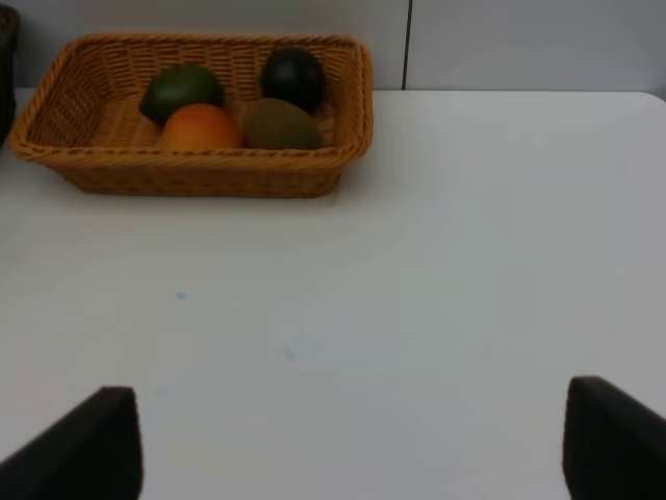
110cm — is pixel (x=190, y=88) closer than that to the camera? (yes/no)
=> yes
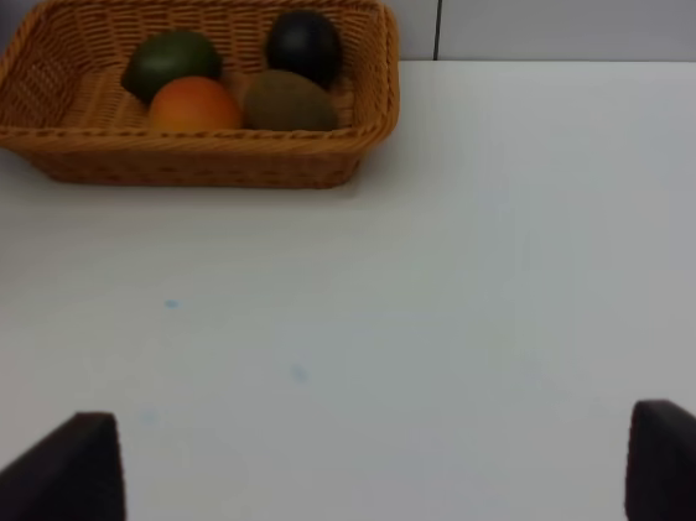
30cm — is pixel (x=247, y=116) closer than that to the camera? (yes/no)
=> no
